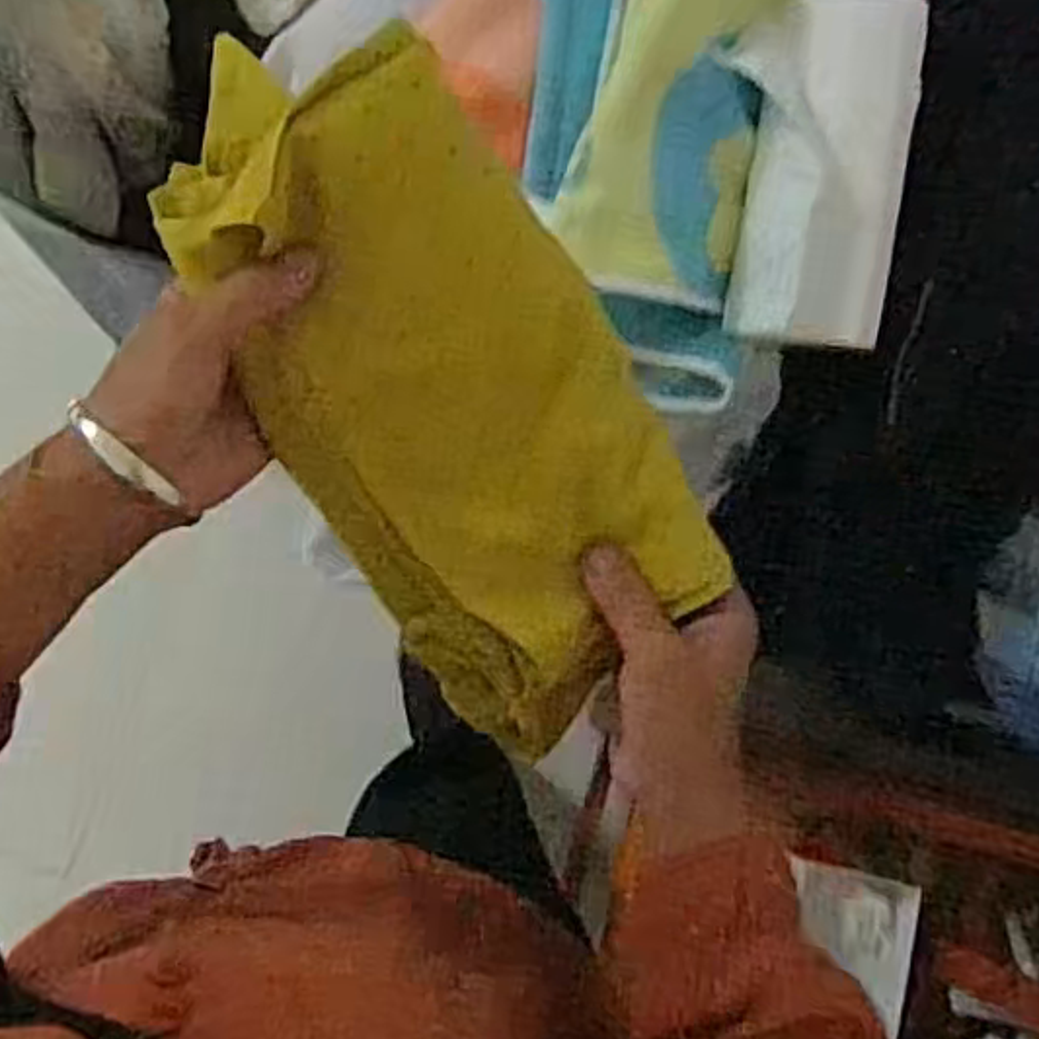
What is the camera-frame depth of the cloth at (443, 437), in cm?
42.7
